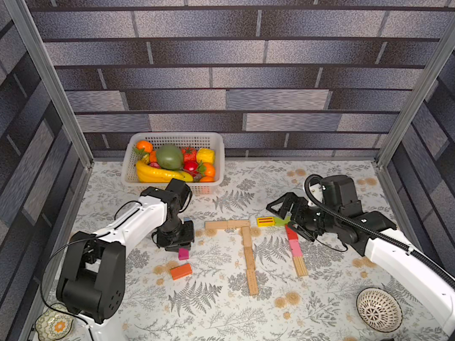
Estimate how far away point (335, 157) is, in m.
1.284
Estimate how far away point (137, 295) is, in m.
0.890
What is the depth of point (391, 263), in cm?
52.8
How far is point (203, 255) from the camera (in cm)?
97.2
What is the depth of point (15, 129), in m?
0.830
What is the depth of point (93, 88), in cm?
103.0
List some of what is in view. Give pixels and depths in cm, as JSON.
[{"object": "pink block", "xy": [296, 250], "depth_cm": 97.4}, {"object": "wood block near blue", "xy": [246, 232], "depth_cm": 101.7}, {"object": "white perforated bowl", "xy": [378, 308], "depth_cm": 84.9}, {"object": "white plastic basket", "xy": [215, 140], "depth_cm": 117.1}, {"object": "yellow toy pepper", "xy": [207, 155], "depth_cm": 116.0}, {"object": "orange toy fruit", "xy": [146, 145], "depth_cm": 114.9}]
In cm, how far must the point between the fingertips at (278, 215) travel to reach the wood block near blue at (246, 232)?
22.2
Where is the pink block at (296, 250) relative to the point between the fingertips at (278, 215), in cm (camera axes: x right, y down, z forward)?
8.7, 12.4, 15.5
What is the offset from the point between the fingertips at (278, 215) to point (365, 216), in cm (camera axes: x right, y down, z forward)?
12.9, -1.9, -22.1
